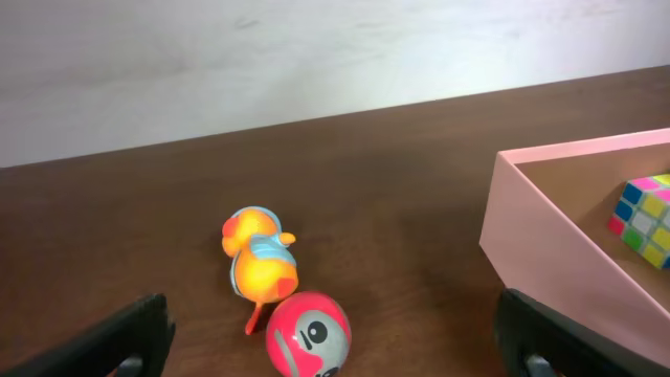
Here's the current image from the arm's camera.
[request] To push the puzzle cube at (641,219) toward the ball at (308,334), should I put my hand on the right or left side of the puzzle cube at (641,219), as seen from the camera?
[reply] right
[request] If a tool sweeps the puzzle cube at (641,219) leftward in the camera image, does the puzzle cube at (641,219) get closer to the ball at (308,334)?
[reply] yes
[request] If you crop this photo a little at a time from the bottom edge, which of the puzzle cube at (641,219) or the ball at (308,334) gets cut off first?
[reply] the ball
